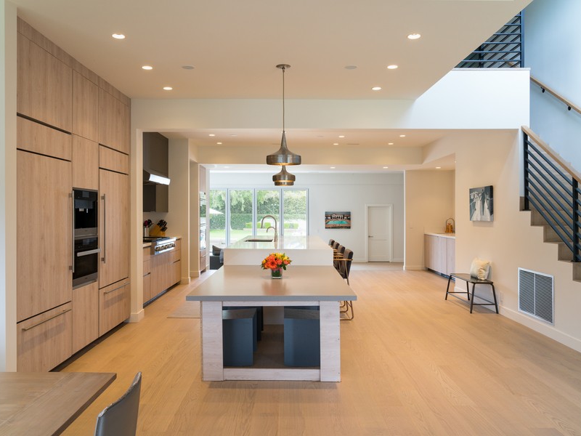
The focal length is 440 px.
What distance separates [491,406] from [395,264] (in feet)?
31.4

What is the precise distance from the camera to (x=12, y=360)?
2.99m

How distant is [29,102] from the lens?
10.6ft

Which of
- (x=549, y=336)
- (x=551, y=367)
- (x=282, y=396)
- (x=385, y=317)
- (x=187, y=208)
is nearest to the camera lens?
(x=282, y=396)

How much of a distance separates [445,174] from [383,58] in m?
7.34

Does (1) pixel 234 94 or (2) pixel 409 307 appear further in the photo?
(2) pixel 409 307

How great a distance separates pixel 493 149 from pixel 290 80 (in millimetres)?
3223

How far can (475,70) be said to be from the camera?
5339 millimetres

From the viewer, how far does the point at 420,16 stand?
124 inches

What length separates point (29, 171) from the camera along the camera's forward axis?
10.6 feet

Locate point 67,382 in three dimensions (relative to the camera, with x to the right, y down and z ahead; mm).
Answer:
(-877, 646, 1719)

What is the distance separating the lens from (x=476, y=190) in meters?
6.59

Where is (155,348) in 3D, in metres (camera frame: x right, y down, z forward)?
(-1.38, 1.33, 4.46)

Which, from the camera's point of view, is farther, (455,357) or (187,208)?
(187,208)

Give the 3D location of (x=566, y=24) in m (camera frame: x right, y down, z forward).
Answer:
(3.69, -2.59, 5.93)

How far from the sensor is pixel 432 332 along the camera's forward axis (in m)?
5.10

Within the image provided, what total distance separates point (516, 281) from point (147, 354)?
446cm

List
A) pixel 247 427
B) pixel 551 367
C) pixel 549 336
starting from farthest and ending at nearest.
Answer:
pixel 549 336 > pixel 551 367 > pixel 247 427

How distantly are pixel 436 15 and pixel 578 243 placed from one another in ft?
9.55

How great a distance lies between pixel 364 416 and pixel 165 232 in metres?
6.18

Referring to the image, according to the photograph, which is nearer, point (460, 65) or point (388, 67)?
point (388, 67)

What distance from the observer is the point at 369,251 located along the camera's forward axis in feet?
42.9

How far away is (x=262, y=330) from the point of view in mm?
4856
